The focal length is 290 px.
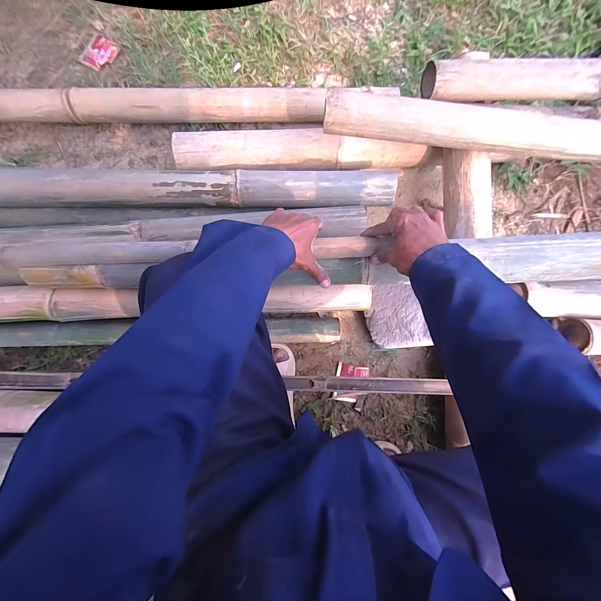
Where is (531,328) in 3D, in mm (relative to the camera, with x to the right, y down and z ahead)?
(223, 27, 283)

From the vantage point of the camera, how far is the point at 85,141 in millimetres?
713

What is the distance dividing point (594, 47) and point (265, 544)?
130.2 centimetres

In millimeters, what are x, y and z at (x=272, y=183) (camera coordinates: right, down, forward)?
(-55, -232, 580)

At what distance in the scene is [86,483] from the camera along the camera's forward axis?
0.152 meters

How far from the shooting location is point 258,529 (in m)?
0.252

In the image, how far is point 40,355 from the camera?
674 millimetres

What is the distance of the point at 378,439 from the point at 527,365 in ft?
1.671

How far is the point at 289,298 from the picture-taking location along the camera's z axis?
0.582m

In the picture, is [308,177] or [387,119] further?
[308,177]

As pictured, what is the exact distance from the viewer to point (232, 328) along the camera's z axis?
28.9 cm

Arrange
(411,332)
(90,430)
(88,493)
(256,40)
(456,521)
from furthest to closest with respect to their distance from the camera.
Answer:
1. (256,40)
2. (411,332)
3. (456,521)
4. (90,430)
5. (88,493)

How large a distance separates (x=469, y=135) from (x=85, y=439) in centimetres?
68.7

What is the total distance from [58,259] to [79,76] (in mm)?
528

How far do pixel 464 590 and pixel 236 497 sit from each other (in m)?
0.248

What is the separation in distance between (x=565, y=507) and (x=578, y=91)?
705 mm

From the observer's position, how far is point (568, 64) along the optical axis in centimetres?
51.8

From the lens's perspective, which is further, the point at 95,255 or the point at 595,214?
the point at 595,214

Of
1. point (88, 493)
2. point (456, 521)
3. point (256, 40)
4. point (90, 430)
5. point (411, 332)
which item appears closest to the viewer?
point (88, 493)

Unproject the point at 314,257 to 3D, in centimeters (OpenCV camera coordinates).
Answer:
(2.1, -6.6, 45.3)

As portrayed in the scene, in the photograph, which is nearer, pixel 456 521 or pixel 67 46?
pixel 456 521

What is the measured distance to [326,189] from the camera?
1.932ft

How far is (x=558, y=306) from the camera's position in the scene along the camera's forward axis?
59.6cm
